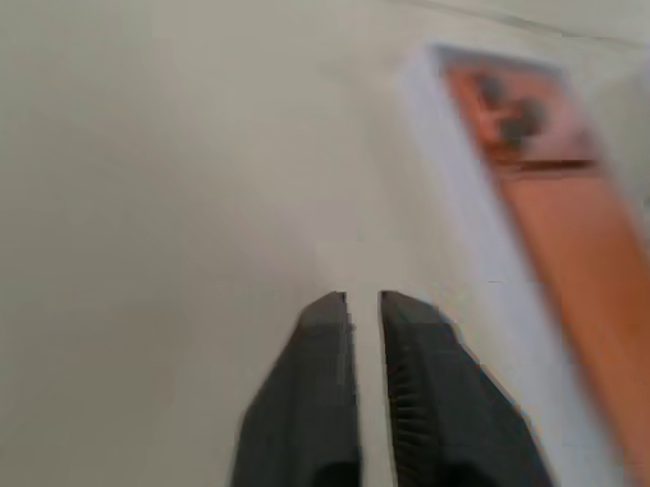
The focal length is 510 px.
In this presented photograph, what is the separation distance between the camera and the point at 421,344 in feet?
0.24

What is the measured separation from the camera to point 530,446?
6.2 cm

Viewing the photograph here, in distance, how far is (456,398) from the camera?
66 mm

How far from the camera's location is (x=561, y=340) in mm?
139

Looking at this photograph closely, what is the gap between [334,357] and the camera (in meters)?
0.07

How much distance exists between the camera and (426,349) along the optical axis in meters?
0.07

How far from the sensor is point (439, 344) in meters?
0.07

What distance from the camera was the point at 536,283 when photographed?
0.14 metres
